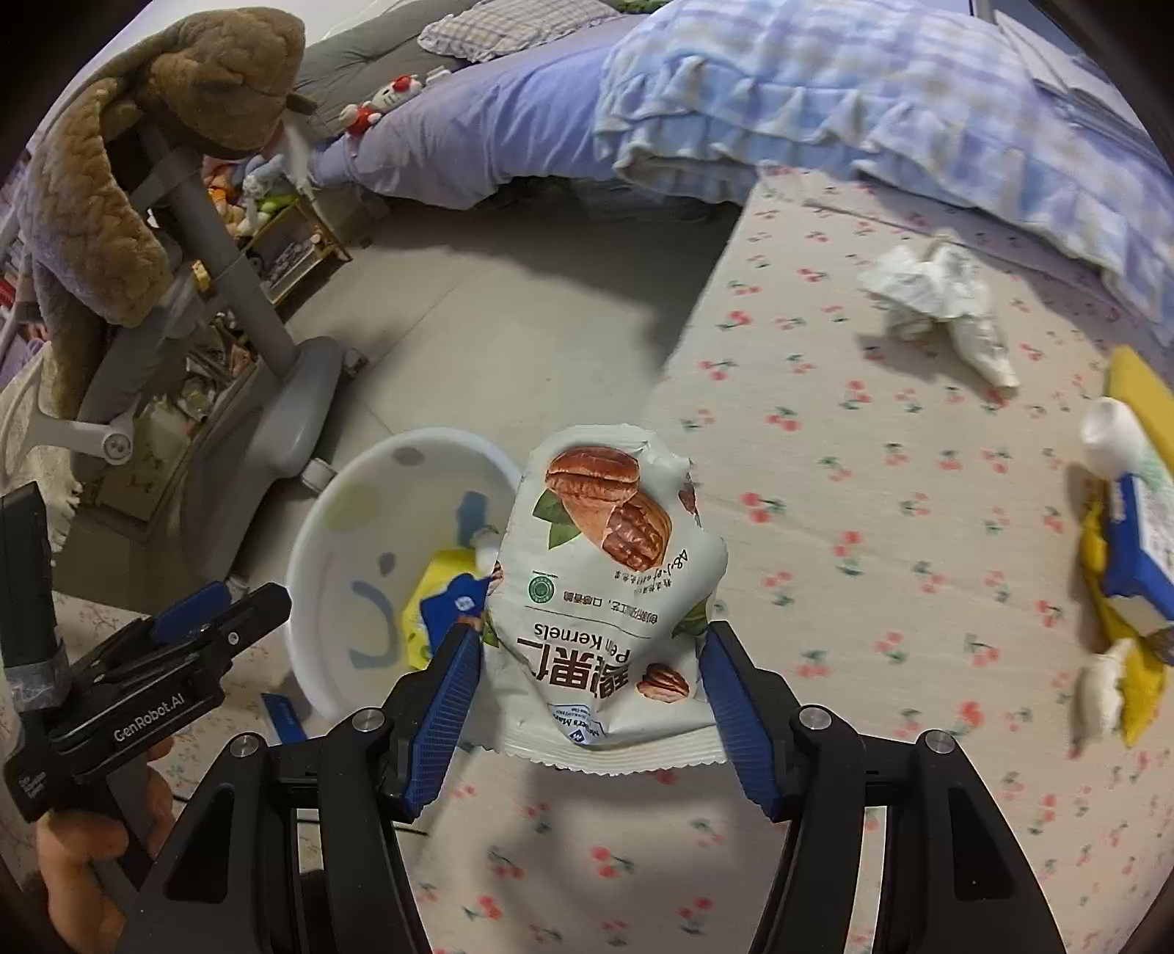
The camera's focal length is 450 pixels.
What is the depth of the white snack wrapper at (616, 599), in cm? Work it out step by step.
Real span ≈ 5.5 cm
Edges: (488, 598), (708, 600)
Span in the image = √((708 - 488)² + (600 - 598)²) = 220 px
Depth = focal length × real span / span in the image = 450 × 5.5 / 220 = 11.2 cm
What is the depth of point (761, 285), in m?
0.23
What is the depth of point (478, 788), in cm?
16.5
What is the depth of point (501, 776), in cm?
16.5
